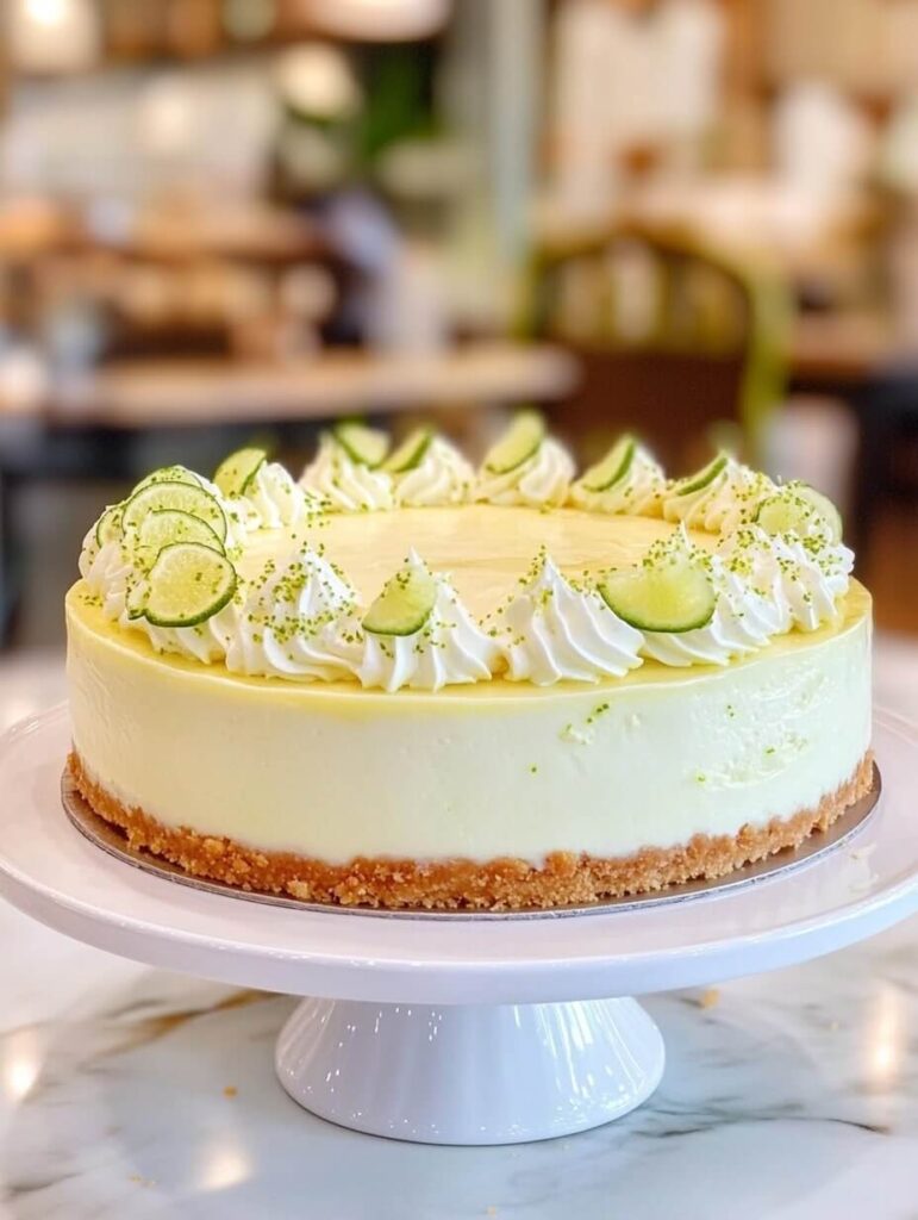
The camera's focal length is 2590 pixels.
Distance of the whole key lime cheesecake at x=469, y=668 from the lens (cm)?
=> 71.9 cm
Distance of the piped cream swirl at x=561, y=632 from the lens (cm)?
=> 71.4 cm
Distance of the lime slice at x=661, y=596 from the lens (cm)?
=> 72.3 cm
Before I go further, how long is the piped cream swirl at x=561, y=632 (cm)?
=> 4.2 cm
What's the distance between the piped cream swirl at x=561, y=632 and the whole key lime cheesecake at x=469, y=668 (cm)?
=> 2.7 cm
